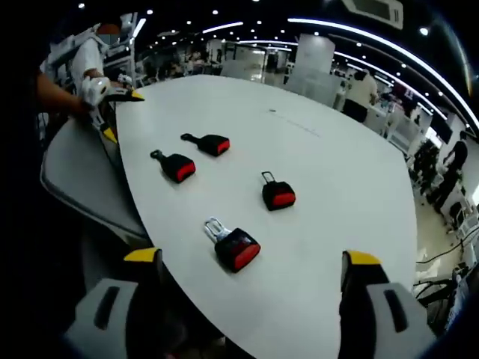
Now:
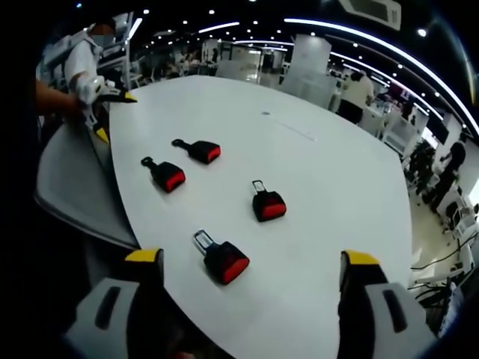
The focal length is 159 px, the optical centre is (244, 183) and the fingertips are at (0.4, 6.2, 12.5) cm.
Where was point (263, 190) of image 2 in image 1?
[273, 180]
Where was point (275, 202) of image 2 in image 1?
[284, 191]
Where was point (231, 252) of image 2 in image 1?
[242, 238]
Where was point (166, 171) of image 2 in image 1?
[176, 162]
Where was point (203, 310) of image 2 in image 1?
[212, 299]
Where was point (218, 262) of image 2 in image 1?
[228, 249]
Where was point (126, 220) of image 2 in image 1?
[134, 211]
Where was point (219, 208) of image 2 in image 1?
[230, 197]
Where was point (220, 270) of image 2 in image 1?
[231, 257]
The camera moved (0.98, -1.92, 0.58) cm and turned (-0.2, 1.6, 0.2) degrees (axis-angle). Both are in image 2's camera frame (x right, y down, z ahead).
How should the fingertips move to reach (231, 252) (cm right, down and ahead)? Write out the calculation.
Same point in image 1: (242, 238)
Lens distortion: too large to triangulate
Depth ≈ 19.9 cm
Right of the camera ≈ -1.8 cm
Down from the camera ≈ 9.2 cm
From the fingertips = (right, down, depth) - fingertips = (-1.8, 9.2, 19.9) - (0.4, 6.2, 12.5) = (-2.2, 3.0, 7.4) cm
Between the fingers? no
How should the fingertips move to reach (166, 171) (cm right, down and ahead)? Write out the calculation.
Same point in image 1: (176, 162)
Lens distortion: small
Without the rotation = (176, 162) rotated by (0.2, -1.6, -0.2) degrees = (171, 161)
Shift in y = 161 - 171 = -10 px
Pixels from centre = 161 - 183 = -22 px
Depth = (focal length · move down - pixels from centre · move ahead) / shift = (159 · (-1.92) - (-22) · 0.58) / (-10) = (-305.28 - (-12.76)) / (-10) = -292.52 / (-10) = 29.3 cm
Right of the camera ≈ -15.9 cm
Down from the camera ≈ -2.5 cm
From the fingertips = (right, down, depth) - fingertips = (-15.9, -2.5, 29.3) - (0.4, 6.2, 12.5) = (-16.3, -8.7, 16.8) cm
Between the fingers? no
